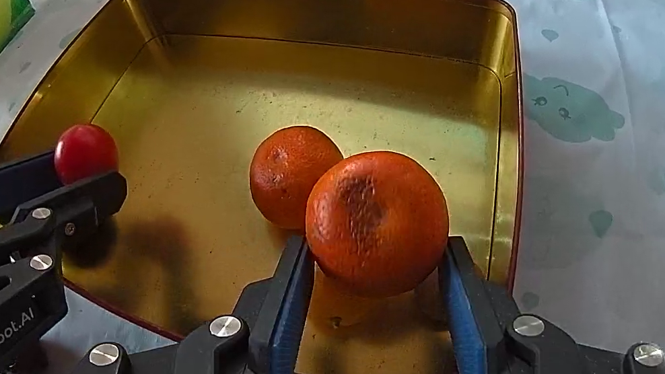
Query: If the image's left-right axis were kept as is, which side of the orange @ (375, 212) would the red tomato @ (87, 151) be on: right or left?
Result: left
Query: If the orange @ (375, 212) and the red tomato @ (87, 151) traded places, would the red tomato @ (87, 151) end up to the left or right of the orange @ (375, 212)?
Result: right
Query: If the frame stays fixed, which way must the picture move to put the gold tin tray @ (192, 69) in the centre, right or left?
Result: right
